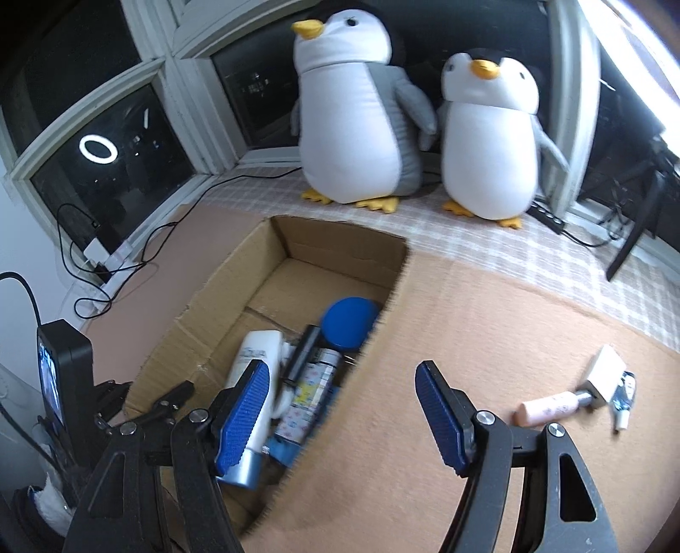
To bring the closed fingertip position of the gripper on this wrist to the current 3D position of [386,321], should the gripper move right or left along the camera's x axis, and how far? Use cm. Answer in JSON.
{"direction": "right", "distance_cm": 2.9}

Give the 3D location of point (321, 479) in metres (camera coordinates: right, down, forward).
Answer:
(-0.016, 0.144, 0.169)

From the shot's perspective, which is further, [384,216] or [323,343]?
[384,216]

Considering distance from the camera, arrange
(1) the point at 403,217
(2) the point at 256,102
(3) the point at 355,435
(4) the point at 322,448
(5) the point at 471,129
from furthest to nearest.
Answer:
1. (2) the point at 256,102
2. (1) the point at 403,217
3. (5) the point at 471,129
4. (3) the point at 355,435
5. (4) the point at 322,448

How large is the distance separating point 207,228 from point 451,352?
17.11 inches

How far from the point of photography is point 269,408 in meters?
0.188

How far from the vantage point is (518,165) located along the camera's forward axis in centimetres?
20.9

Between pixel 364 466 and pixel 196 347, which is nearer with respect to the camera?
pixel 364 466

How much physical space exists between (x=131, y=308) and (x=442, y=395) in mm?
484

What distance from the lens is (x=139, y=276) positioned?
40.1 cm

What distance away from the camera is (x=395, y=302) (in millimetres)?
177

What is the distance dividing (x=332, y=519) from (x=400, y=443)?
0.082m

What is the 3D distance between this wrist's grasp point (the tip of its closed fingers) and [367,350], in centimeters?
3.2

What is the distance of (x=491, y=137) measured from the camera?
0.203 meters

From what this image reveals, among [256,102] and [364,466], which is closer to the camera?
[364,466]

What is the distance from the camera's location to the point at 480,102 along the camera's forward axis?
18.5 cm

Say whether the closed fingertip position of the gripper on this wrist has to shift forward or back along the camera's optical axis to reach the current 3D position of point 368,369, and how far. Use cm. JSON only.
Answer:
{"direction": "forward", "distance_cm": 5.9}

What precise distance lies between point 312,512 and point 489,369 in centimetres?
18.6

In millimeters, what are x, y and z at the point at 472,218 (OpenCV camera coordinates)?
(169, -99, 299)

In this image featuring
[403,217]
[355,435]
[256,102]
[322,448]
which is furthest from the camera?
[256,102]

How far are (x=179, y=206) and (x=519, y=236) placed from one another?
677mm

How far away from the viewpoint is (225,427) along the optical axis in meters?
0.068

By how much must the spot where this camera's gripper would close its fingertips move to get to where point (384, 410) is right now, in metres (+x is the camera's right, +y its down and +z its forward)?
(0.033, 0.055, 0.065)

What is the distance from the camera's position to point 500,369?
18.8cm

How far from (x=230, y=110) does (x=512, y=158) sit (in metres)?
0.606

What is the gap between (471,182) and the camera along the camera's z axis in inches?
9.89

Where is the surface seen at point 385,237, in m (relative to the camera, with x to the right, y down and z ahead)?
(0.036, -0.048, 0.213)
